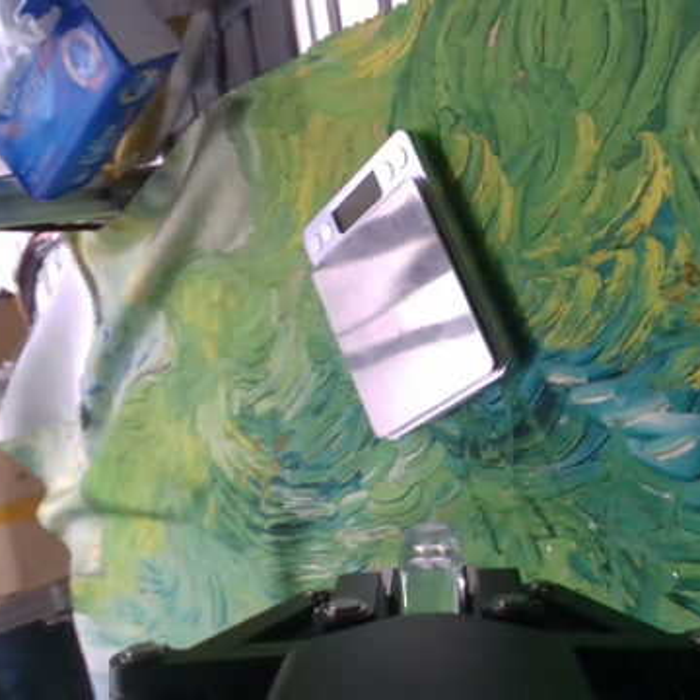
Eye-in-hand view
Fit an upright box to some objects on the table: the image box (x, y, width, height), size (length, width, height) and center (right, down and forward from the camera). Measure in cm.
- silver digital scale: [303, 132, 205, 307], [12.4, 9.9, 1.6], [2.6, -2.8, 43.0] cm

